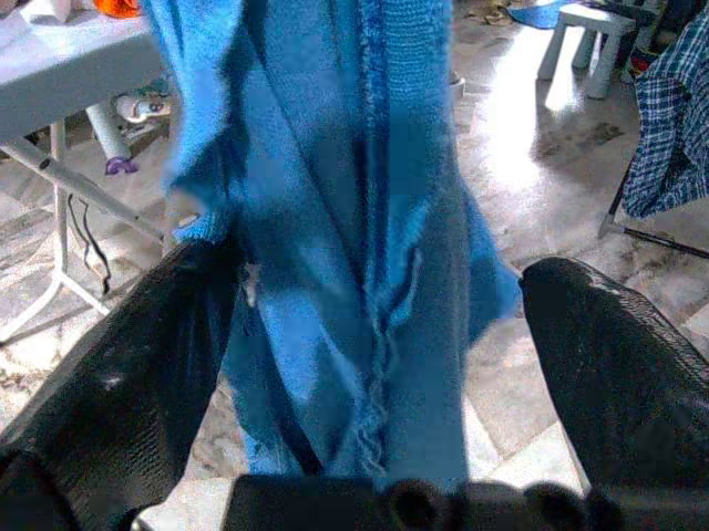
Estimate depth: pixel [305, 147]. Report lengths in meters. Number only.
0.080
I want to know how far pixel [21, 122] is from the camera. Report lengths in meters. Number only.
0.406
Pixel [21, 122] is how far from pixel [421, 111]? Report lengths in meters. Number only.
0.467
Which one is closer to the lens, pixel [312, 456] or pixel [421, 111], in this image?
pixel [421, 111]
Between pixel [418, 65] and pixel [168, 459], what's the distance? Report lengths in meters. Number only.
0.073
How much distance separates the camera from pixel [168, 459]? Report lengths in meters. Number only.
0.068
